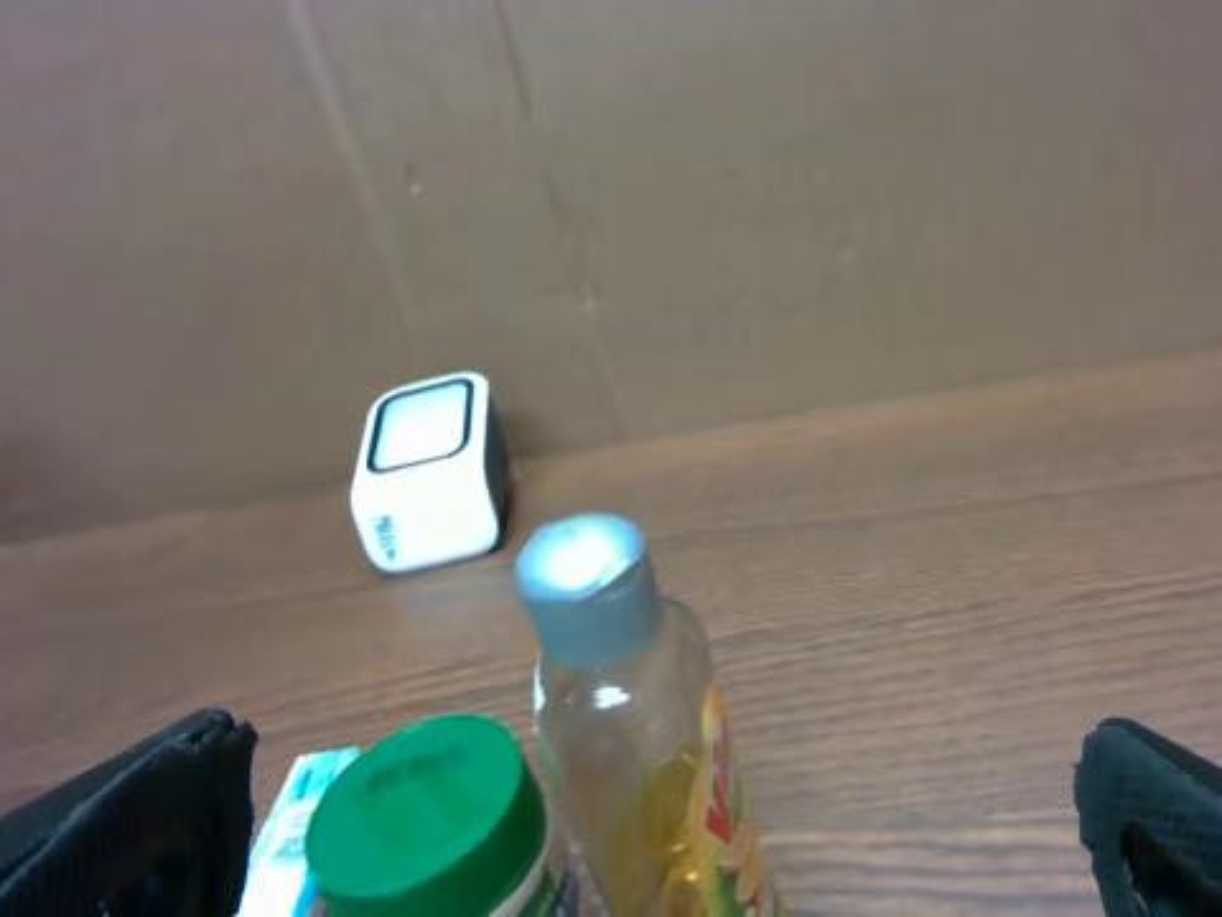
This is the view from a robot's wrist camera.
With image rows numbered from the top starting at zero, is the row number of the silver cap located at 586,587 smaller than that of the yellow bottle located at 637,762?
yes
If the arm carries something sideways from the yellow bottle located at 637,762 to the green-lidded jar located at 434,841, which direction does it move across the picture, left or right?
left
Would a leftward swipe starting at the yellow bottle located at 637,762, as seen by the camera, head toward the green-lidded jar?
yes
If you pan a magnifier downward starting at the photo's top edge, which of the silver cap located at 586,587 or the yellow bottle located at 637,762 does it pass over first?
the silver cap
